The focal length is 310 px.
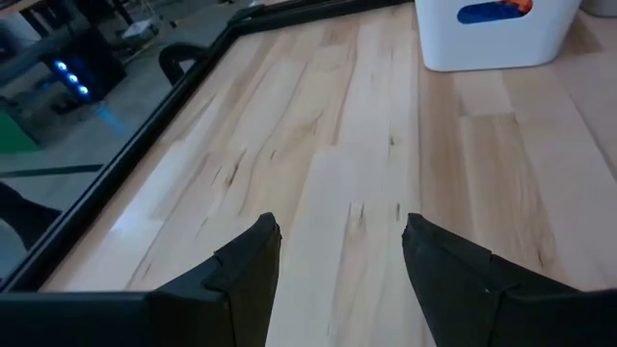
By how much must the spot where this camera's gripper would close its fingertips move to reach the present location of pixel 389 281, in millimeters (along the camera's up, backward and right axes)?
(-48, -88, 40)

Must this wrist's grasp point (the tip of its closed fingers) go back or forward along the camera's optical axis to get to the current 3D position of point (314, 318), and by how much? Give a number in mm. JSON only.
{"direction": "forward", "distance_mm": 86}

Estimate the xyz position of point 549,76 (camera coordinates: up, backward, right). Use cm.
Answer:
(9.3, -28.6, 22.0)

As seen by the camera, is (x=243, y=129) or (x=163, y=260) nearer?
(x=163, y=260)

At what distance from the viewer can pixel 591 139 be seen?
0.23 metres

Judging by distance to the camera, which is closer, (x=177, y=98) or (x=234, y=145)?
(x=234, y=145)

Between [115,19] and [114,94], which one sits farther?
[115,19]

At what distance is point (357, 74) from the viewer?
1.250 ft

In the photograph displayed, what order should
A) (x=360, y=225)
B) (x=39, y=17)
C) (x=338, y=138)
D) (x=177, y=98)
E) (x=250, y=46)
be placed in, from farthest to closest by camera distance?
(x=39, y=17) → (x=250, y=46) → (x=177, y=98) → (x=338, y=138) → (x=360, y=225)

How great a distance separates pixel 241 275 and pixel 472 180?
0.709 ft

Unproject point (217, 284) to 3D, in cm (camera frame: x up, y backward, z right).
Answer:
(-2.1, -6.1, -1.8)

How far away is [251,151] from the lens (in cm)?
33.3

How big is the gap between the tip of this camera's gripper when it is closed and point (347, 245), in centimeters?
12.0

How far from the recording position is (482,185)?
8.96 inches

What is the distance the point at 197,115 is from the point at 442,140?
314mm

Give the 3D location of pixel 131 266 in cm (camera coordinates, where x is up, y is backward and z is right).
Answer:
(-7.7, -26.7, -15.5)

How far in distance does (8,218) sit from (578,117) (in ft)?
7.36

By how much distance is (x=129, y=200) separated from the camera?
1.088ft

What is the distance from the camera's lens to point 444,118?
28.6 centimetres

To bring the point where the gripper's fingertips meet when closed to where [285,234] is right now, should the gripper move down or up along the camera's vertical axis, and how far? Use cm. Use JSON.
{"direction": "down", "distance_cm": 2.7}

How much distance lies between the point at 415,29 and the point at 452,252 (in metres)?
0.42

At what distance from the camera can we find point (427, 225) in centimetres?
9.4

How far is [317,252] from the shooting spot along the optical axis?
0.746ft

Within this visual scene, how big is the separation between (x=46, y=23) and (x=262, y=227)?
401.7 cm

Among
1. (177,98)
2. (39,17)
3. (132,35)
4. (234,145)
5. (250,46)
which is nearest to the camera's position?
(234,145)

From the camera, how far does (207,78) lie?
0.49 m

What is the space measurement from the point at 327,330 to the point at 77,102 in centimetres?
378.1
